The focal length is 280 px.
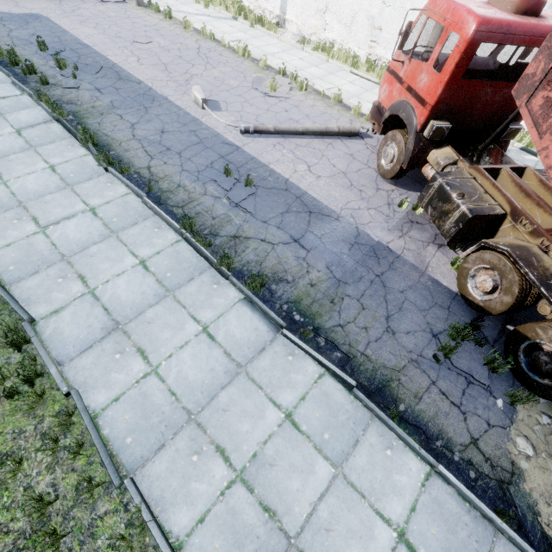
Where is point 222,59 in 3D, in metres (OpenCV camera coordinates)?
(-2.36, -9.46, 12.09)

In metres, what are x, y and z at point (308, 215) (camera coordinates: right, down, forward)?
(0.82, -1.53, 6.96)

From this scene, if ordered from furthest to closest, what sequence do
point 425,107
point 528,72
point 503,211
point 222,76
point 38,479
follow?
1. point 222,76
2. point 425,107
3. point 503,211
4. point 528,72
5. point 38,479

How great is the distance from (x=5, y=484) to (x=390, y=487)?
5.02 m

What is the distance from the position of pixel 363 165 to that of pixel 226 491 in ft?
28.5

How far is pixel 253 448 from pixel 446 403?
3.29 meters

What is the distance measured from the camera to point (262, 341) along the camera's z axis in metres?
4.86

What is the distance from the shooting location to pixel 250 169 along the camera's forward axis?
25.5 ft

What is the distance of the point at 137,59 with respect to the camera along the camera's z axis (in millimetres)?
11062

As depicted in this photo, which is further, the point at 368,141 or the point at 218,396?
the point at 368,141

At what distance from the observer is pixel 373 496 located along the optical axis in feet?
12.5

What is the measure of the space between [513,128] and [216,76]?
1025 cm

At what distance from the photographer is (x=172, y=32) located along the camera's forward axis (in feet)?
43.8

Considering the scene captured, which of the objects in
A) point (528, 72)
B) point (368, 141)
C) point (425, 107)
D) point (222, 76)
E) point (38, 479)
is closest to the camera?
point (38, 479)

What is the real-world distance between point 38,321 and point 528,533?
7.95m

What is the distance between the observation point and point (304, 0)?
14336 millimetres

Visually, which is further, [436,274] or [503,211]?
[436,274]

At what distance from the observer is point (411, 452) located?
13.7ft

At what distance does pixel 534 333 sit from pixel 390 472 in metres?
3.33

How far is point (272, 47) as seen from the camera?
13.7 meters

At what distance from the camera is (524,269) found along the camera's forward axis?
15.2 feet

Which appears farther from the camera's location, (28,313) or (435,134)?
(435,134)

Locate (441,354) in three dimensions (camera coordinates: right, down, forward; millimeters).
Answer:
(3095, 1463, 5172)
